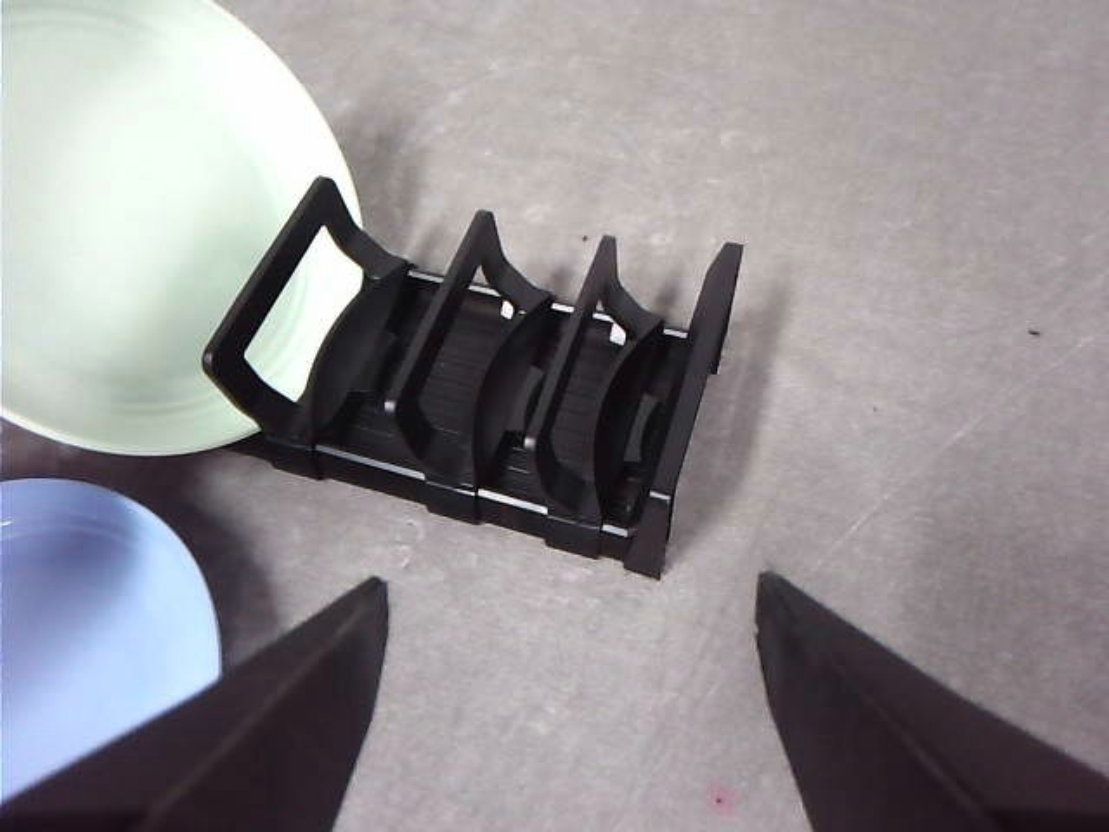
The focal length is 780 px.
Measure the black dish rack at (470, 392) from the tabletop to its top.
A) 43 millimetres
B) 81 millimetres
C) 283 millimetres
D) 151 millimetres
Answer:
B
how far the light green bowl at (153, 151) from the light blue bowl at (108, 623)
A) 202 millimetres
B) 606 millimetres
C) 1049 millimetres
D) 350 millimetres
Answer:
A
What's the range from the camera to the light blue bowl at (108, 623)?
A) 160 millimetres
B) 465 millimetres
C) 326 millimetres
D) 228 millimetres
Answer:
C
